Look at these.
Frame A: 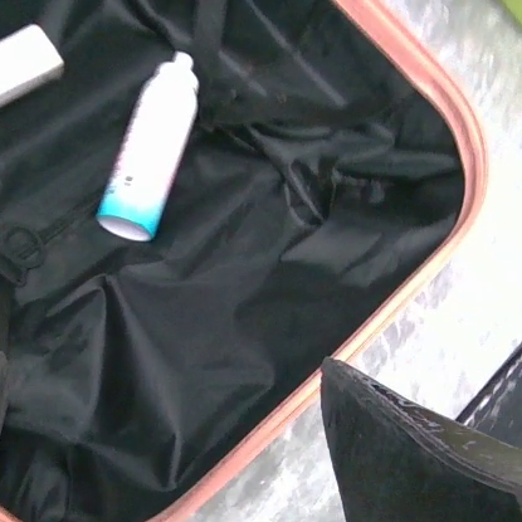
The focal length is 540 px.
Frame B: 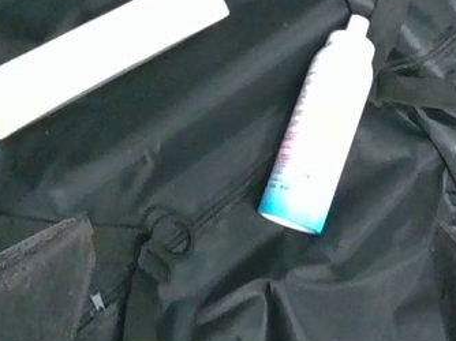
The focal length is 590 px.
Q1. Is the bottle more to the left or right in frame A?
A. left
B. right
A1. A.

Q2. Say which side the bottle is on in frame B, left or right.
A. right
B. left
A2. A.

